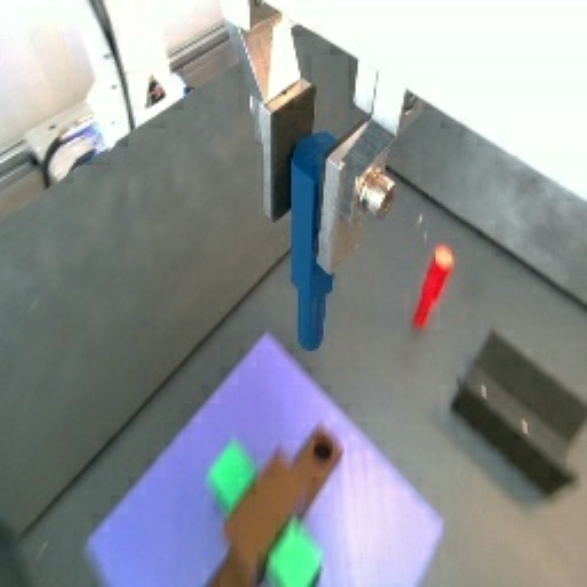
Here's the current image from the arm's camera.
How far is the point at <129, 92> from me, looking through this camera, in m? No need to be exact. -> Looks like 0.52 m.
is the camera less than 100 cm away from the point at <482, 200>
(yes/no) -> Yes
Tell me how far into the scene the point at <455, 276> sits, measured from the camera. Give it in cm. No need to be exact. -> 53 cm or so.
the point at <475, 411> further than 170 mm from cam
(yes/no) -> Yes
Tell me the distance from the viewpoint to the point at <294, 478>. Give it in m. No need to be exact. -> Looks like 0.27 m.
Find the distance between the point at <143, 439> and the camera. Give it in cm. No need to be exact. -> Roughly 42 cm from the viewpoint.
